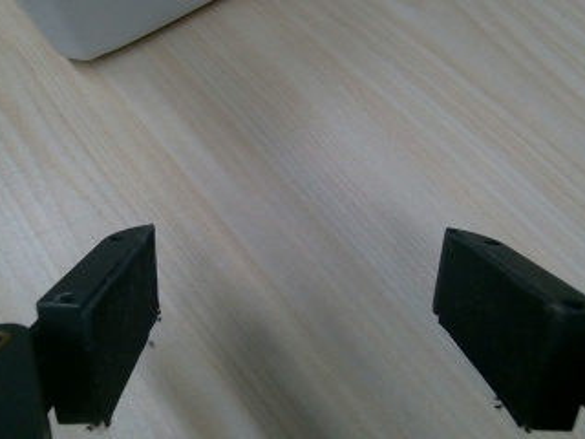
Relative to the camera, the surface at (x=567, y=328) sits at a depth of 69 millimeters.
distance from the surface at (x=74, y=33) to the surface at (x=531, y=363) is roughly 164 millimeters
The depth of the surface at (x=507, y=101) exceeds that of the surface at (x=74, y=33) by 42 millimeters.
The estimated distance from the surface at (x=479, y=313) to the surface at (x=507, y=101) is 125 millimeters.
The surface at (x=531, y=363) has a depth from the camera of 75 millimeters.
